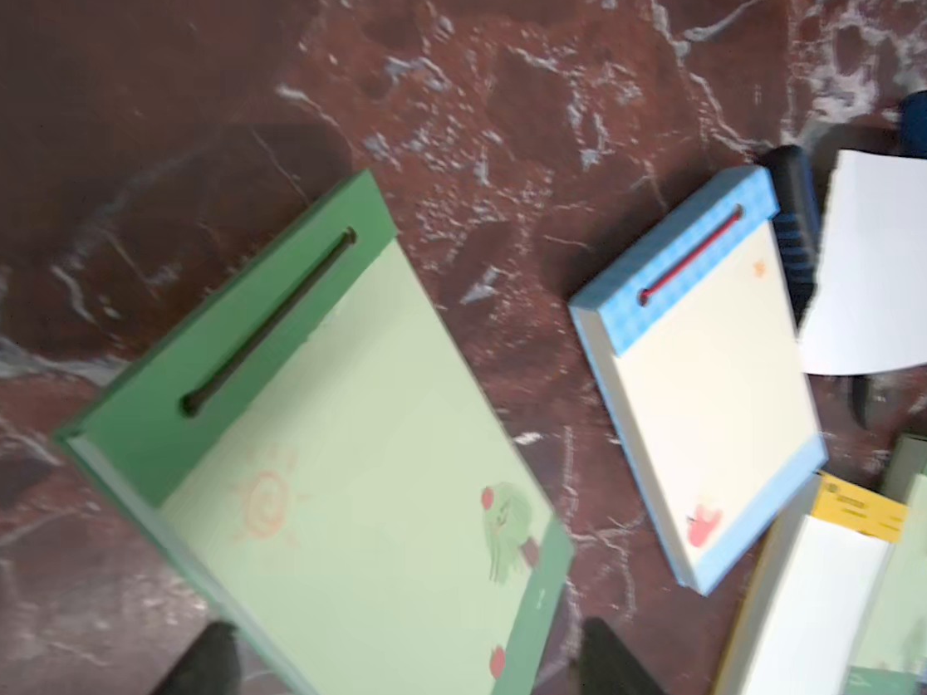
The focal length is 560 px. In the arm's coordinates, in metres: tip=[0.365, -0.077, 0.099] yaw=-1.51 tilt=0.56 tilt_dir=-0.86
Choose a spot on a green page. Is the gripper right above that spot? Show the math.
Green page: pixel (924, 565)
Where the gripper would land: (337, 549)
Gap right in the picture ~ 0.374 m
Gap up in the picture ~ -0.116 m
Picture right, in the arm's axes = (cos(yaw), sin(yaw)) = (cos(-1.51), sin(-1.51)) = (0.061, -0.998)
Picture up, in the arm's axes = (-sin(yaw), cos(yaw)) = (0.998, 0.061)
Move = gap right * picture right + gap up * picture up = 0.374 * (0.061, -0.998) + (-0.116) * (0.998, 0.061) = (-0.093, -0.380) m
New position = tip + move = (0.365, -0.077) + (-0.093, -0.380) = (0.272, -0.457) m
Length of the move = sqrt((-0.093)**2 + (-0.380)**2) = 0.391 m
Lined up (within 0.02 m)? 0.391 >= 0.02, so no
